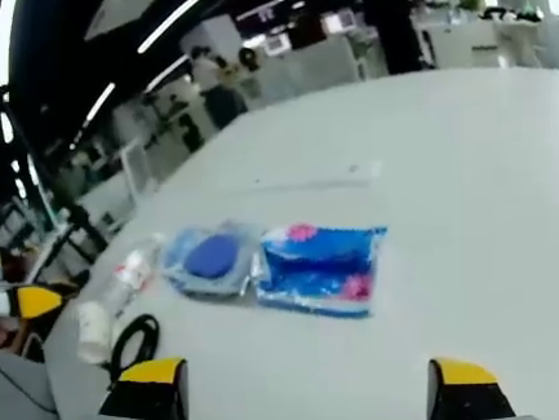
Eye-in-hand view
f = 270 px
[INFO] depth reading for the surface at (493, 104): 38.8 cm.
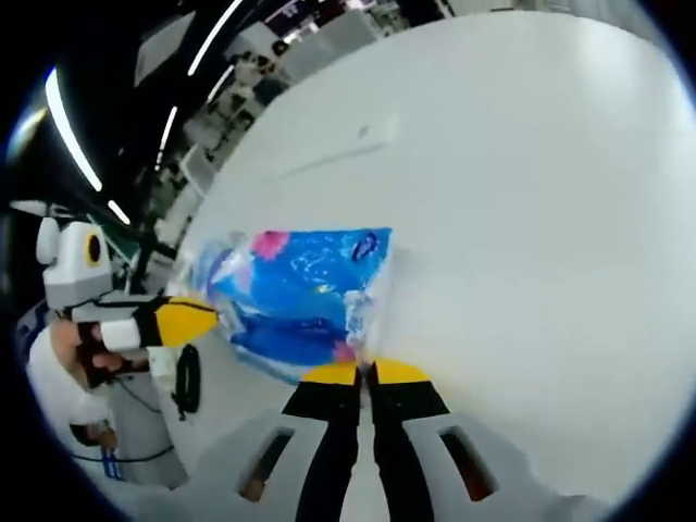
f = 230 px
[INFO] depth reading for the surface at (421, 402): 6.7 cm.
